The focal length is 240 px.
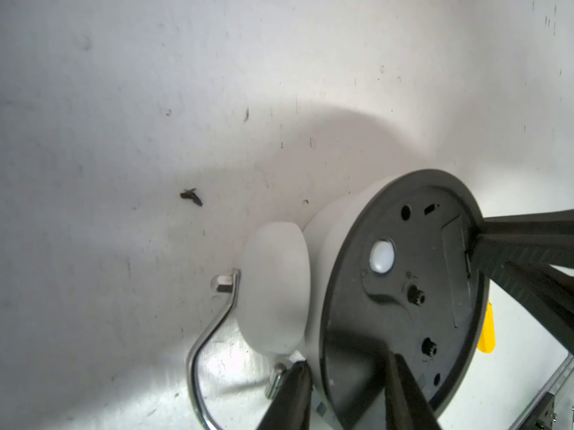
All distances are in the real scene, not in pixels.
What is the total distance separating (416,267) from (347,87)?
0.333 feet

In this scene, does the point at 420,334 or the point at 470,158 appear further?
the point at 470,158

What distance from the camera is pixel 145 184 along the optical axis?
0.336 ft

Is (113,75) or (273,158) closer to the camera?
(113,75)

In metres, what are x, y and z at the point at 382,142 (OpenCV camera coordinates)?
(0.064, -0.044, 0.152)

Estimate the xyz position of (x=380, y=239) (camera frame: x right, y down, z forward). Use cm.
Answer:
(3.8, 0.9, 9.2)

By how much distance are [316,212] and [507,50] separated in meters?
0.268

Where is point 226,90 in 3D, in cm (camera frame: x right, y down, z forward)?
(-2.5, -5.1, 11.3)

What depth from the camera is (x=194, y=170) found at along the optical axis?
10.9 centimetres

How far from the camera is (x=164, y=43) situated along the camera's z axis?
0.104 metres

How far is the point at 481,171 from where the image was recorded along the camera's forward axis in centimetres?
20.7

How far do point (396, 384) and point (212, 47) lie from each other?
0.456 feet

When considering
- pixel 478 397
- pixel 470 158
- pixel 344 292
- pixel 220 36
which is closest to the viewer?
pixel 344 292

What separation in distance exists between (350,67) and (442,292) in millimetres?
128

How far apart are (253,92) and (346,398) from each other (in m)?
0.127

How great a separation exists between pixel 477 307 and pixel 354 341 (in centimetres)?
9.4

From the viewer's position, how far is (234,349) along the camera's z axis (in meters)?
0.118

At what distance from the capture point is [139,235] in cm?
10.2

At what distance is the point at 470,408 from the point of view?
223 mm

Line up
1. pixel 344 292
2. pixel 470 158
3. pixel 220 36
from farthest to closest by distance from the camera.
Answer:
1. pixel 470 158
2. pixel 220 36
3. pixel 344 292

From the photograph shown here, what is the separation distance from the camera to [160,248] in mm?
105

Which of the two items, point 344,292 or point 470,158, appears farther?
point 470,158

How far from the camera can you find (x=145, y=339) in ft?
0.340
